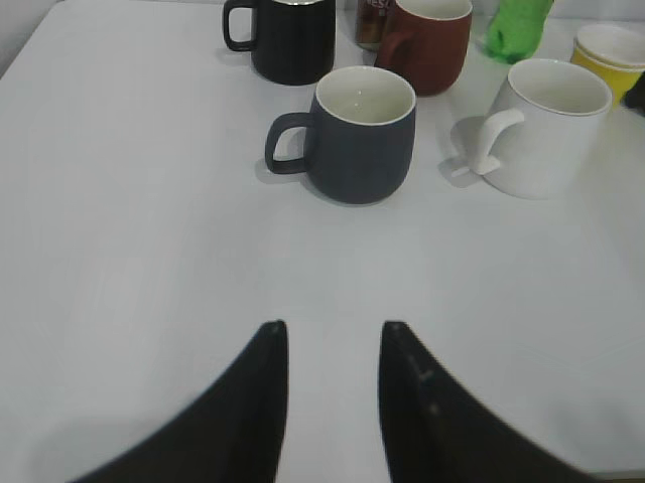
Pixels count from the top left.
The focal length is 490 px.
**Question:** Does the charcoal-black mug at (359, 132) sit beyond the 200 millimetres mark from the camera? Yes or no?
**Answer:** yes

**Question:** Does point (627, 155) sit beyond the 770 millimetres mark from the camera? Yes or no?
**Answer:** no

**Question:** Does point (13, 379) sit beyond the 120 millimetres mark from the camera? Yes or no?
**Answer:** yes

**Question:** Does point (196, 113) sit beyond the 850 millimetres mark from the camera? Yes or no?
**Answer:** no

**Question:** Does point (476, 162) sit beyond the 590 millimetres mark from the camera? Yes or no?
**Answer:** no

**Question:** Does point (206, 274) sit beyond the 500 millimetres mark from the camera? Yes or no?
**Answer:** no

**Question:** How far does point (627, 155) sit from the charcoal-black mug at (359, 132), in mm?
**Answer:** roughly 295 millimetres

